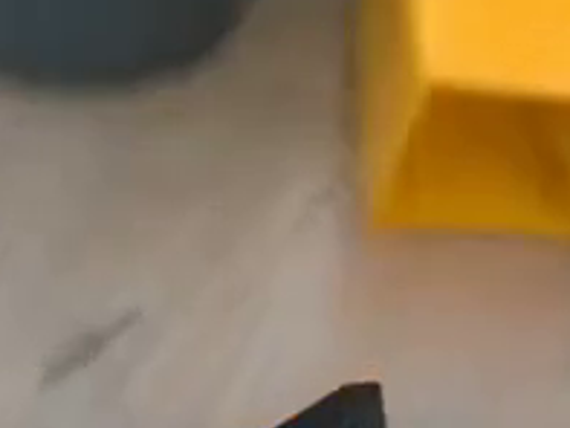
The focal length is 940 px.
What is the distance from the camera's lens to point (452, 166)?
0.127m

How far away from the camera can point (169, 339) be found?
0.396 feet

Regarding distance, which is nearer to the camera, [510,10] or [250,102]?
[510,10]

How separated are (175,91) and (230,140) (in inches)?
0.43

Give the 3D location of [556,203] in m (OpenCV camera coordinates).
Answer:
(0.039, -0.002, 0.131)

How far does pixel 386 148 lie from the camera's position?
4.92 inches

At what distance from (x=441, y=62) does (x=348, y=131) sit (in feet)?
0.116

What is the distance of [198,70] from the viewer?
0.471 feet

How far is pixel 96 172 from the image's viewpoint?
13.2 centimetres

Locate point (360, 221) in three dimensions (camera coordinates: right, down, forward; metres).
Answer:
(0.011, 0.001, 0.134)

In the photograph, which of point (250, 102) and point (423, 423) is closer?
point (423, 423)

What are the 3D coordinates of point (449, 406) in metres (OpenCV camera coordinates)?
(0.021, 0.025, 0.120)

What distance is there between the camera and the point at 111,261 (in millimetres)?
125

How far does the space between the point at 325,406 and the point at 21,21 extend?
65 mm

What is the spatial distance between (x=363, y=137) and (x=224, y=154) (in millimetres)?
20

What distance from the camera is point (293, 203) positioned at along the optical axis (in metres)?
0.134

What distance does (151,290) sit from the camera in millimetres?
124

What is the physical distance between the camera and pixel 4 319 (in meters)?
0.120

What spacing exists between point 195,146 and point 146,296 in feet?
0.079

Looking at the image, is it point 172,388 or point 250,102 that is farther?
point 250,102

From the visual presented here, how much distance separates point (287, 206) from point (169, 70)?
0.026 meters
